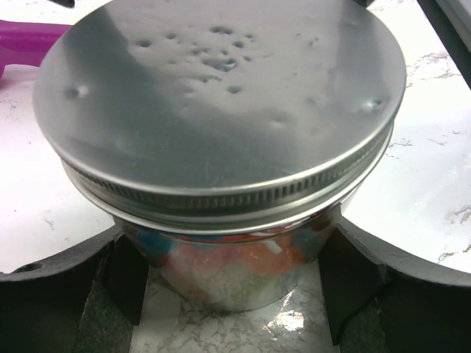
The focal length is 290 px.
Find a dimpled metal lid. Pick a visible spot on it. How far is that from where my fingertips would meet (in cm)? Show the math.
Where the fingertips would meet: pixel (236, 213), depth ≈ 14.9 cm
Dimpled metal lid: pixel (207, 117), depth ≈ 5.1 cm
Ahead = object depth − fingertip depth = 5.1 − 14.9 = -9.8 cm
Right of the fingertips ≈ -0.4 cm
Down from the fingertips ≈ -2.9 cm
Straight-line distance = √(ahead² + right² + down²) = √((-9.8)² + (-0.4)² + (-2.9)²) = 10.2 cm
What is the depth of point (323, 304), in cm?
12.2
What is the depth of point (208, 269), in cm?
7.3
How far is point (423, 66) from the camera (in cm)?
20.3
